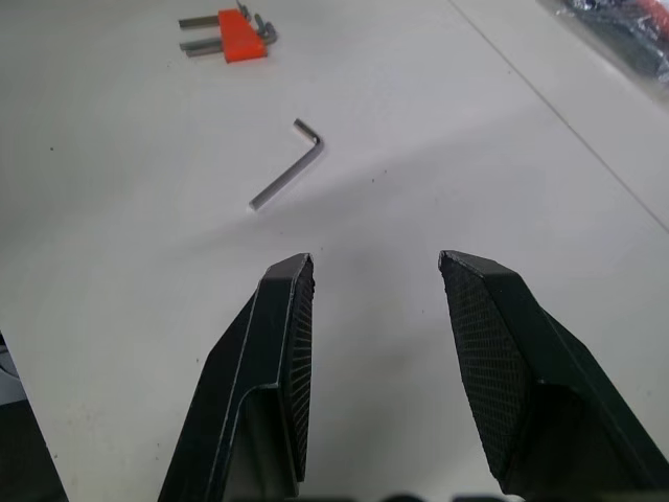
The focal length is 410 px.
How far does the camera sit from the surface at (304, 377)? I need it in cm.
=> 7.5 cm
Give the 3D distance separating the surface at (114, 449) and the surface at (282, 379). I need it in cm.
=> 17.8 cm
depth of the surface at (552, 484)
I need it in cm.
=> 6.3 cm
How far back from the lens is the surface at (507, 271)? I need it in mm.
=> 78 mm
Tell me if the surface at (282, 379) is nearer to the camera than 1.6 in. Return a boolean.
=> false
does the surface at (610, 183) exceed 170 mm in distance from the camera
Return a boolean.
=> true
